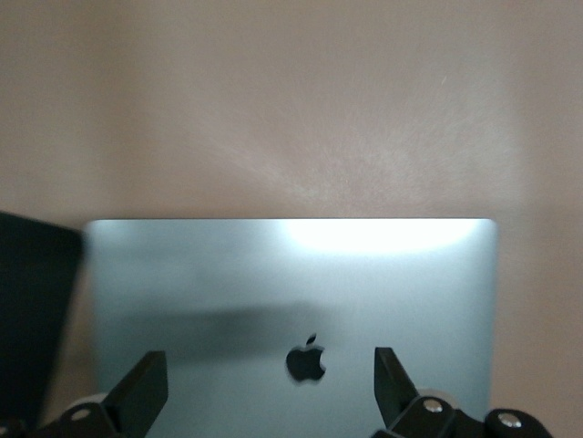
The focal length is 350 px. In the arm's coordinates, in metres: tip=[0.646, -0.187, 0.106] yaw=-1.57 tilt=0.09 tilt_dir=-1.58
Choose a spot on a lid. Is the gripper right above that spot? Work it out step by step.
Lid: at (292, 293)
Spot straight below the gripper: (268, 293)
Error right in the picture ≈ 0.019 m
Error up in the picture ≈ -0.001 m
Picture right, in the arm's axes = (cos(yaw), sin(yaw)) = (cos(-1.57), sin(-1.57)) = (0.001, -1.000)
Picture up, in the arm's axes = (-sin(yaw), cos(yaw)) = (1.000, 0.001)
Move = error right × picture right + error up × picture up = 0.019 × (0.001, -1.000) + (-0.001) × (1.000, 0.001) = (-0.001, -0.019) m
New position = tip + move = (0.646, -0.187) + (-0.001, -0.019) = (0.645, -0.206) m
Distance to move = √((-0.001)² + (-0.019)²) = 0.019 m
Lined up (within 0.02 m)? 0.019 < 0.02, so yes
